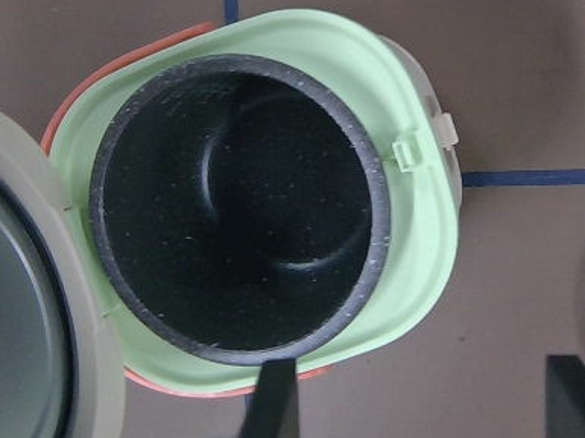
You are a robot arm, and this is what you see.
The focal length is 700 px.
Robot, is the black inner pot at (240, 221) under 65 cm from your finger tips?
yes
